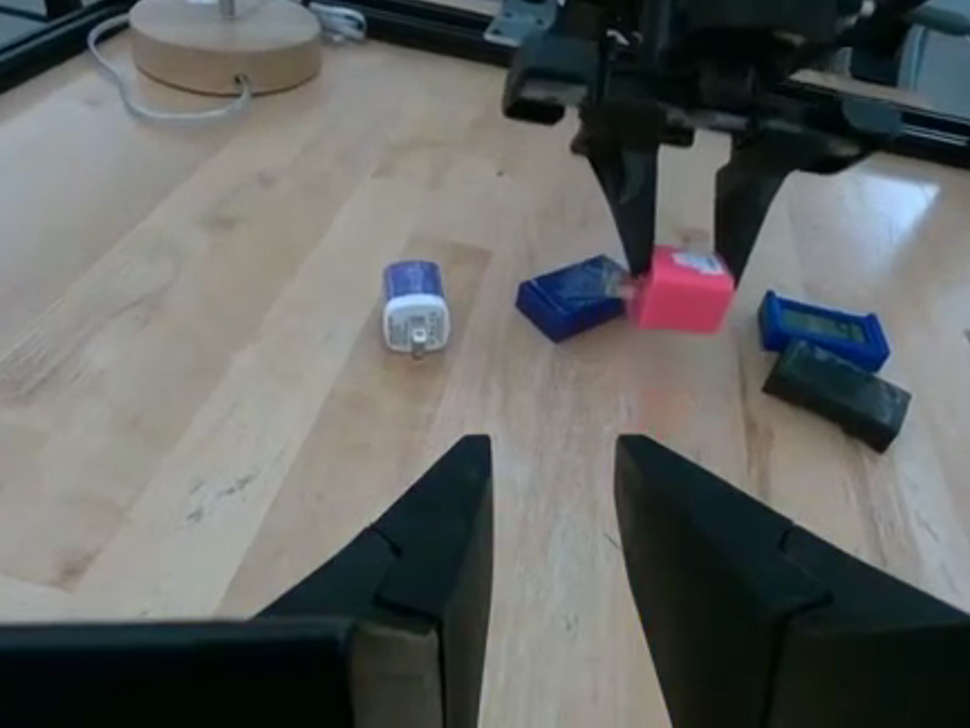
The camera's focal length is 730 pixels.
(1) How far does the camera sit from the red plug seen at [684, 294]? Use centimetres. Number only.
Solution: 32.4
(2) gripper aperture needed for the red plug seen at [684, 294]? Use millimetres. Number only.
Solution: 44
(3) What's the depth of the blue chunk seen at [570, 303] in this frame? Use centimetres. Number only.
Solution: 36.4
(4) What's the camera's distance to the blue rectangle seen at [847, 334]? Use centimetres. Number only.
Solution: 37.8
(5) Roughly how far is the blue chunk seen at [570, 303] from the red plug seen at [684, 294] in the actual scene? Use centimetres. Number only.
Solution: 6.1
